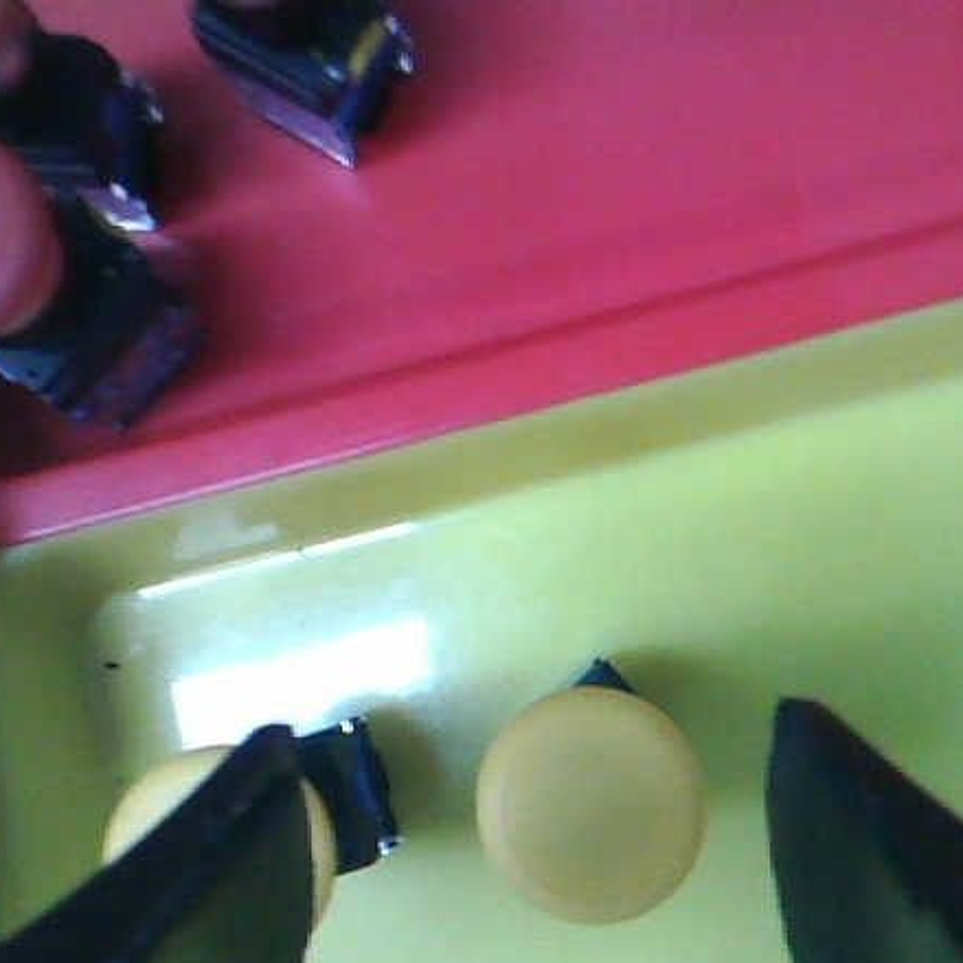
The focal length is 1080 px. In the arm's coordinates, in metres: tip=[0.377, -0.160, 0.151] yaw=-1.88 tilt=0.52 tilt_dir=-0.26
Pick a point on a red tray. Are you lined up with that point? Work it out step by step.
Red tray: at (613, 191)
Spot straight below the gripper: (561, 757)
Gap right in the picture ≈ 0.015 m
Gap up in the picture ≈ 0.128 m
Picture right, in the arm's axes = (cos(yaw), sin(yaw)) = (cos(-1.88), sin(-1.88)) = (-0.304, -0.953)
Picture up, in the arm's axes = (-sin(yaw), cos(yaw)) = (0.953, -0.304)
Move = gap right × picture right + gap up × picture up = 0.015 × (-0.304, -0.953) + 0.128 × (0.953, -0.304) = (0.117, -0.053) m
New position = tip + move = (0.377, -0.160) + (0.117, -0.053) = (0.494, -0.213) m
Distance to move = √(0.117² + (-0.053)²) = 0.128 m
Lined up (within 0.02 m)? 0.128 ≥ 0.02, so no
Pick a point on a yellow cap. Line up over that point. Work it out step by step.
Yellow cap: at (588, 801)
Spot straight below the gripper: (561, 757)
Gap right in the picture ≈ 0.004 m
Gap up in the picture ≈ -0.007 m
Picture right, in the arm's axes = (cos(yaw), sin(yaw)) = (cos(-1.88), sin(-1.88)) = (-0.304, -0.953)
Picture up, in the arm's axes = (-sin(yaw), cos(yaw)) = (0.953, -0.304)
Move = gap right × picture right + gap up × picture up = 0.004 × (-0.304, -0.953) + (-0.007) × (0.953, -0.304) = (-0.008, -0.002) m
New position = tip + move = (0.377, -0.160) + (-0.008, -0.002) = (0.369, -0.162) m
Distance to move = √((-0.008)² + (-0.002)²) = 0.008 m
Already lined up (within 0.02 m)? 0.008 < 0.02, so yes
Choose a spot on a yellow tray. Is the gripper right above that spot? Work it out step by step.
Yellow tray: at (944, 520)
Spot straight below the gripper: (561, 757)
Gap right in the picture ≈ 0.089 m
Gap up in the picture ≈ 0.047 m
Picture right, in the arm's axes = (cos(yaw), sin(yaw)) = (cos(-1.88), sin(-1.88)) = (-0.304, -0.953)
Picture up, in the arm's axes = (-sin(yaw), cos(yaw)) = (0.953, -0.304)
Move = gap right × picture right + gap up × picture up = 0.089 × (-0.304, -0.953) + 0.047 × (0.953, -0.304) = (0.018, -0.099) m
New position = tip + move = (0.377, -0.160) + (0.018, -0.099) = (0.395, -0.259) m
Distance to move = √(0.018² + (-0.099)²) = 0.101 m
Lined up (within 0.02 m)? 0.101 ≥ 0.02, so no
